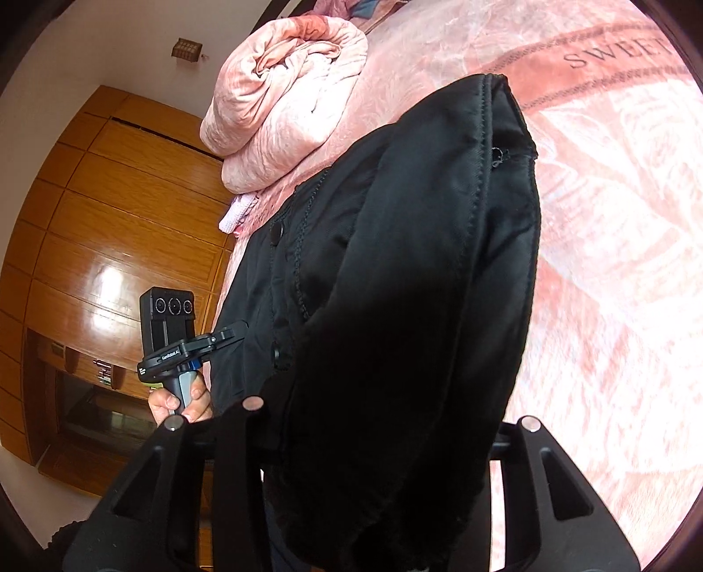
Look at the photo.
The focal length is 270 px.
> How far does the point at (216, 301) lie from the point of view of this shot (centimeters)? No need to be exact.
203 cm from the camera.
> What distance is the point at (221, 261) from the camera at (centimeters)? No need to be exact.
Approximately 208 cm.
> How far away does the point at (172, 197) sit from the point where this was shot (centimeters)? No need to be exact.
Depth: 182 cm.
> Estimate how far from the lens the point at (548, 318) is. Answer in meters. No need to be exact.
That's 0.15 m.
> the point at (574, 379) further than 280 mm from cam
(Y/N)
N
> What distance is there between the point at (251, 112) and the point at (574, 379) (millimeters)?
My estimate is 806 mm.
